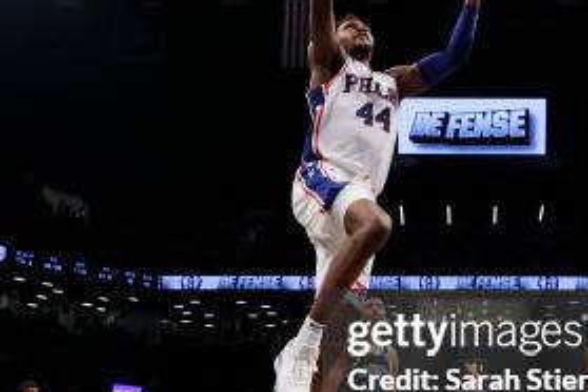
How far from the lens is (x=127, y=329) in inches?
1290

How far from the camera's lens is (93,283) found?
30.2 metres

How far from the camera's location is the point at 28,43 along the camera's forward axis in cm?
2777

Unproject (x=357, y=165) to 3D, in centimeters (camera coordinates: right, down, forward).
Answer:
(29, -14, 555)

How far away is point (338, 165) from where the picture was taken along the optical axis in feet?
18.2

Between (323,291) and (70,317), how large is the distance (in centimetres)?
2754

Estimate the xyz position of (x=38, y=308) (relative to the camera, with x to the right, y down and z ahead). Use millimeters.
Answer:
(-6770, 2998, 30959)

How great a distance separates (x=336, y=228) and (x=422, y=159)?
24.7 metres

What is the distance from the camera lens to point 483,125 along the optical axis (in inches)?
1160

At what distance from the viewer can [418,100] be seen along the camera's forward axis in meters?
29.3

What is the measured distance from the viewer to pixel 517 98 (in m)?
29.7

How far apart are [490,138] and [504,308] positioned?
4.22 metres

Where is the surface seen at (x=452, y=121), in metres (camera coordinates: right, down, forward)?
(3.90, -1.85, 29.64)

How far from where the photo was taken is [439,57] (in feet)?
19.9

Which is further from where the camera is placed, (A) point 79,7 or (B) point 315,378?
(A) point 79,7

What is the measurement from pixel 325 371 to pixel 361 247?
2.17 m

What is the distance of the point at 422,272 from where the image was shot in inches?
1254

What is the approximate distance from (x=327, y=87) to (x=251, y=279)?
26363 mm

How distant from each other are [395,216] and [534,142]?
5970 mm
